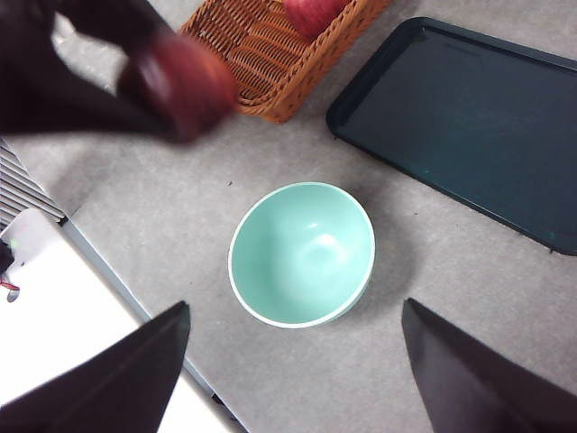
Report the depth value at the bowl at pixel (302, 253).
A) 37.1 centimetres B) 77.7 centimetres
A) 37.1 centimetres
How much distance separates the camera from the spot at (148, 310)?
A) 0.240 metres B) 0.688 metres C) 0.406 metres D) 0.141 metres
C) 0.406 metres
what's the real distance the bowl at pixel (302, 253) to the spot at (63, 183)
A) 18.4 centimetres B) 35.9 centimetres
B) 35.9 centimetres
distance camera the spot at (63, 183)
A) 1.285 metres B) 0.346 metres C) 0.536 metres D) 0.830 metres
C) 0.536 metres
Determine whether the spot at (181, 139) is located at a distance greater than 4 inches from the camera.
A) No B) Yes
B) Yes
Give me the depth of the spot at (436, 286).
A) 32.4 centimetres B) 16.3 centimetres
A) 32.4 centimetres
